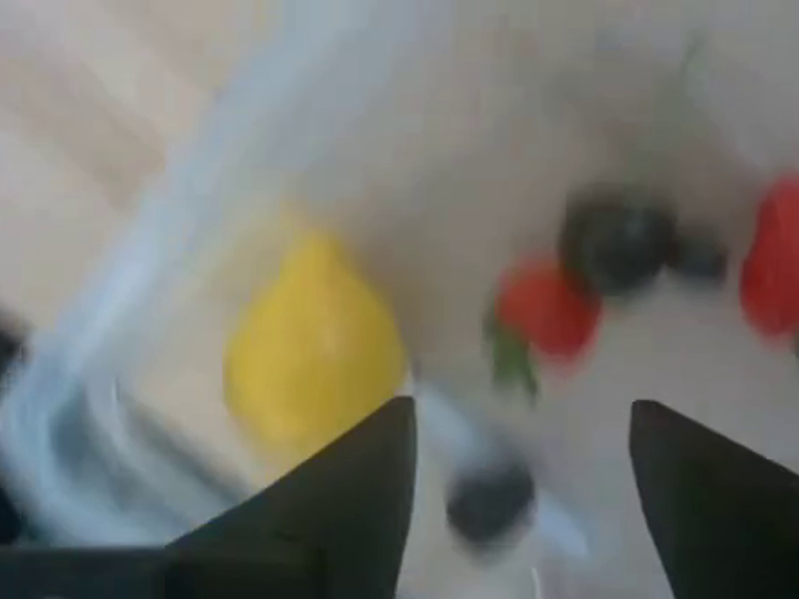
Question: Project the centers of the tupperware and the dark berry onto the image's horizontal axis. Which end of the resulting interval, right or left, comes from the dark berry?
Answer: Right

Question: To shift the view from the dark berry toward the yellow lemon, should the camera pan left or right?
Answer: Left

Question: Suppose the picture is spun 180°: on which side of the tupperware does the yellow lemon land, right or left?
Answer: Left

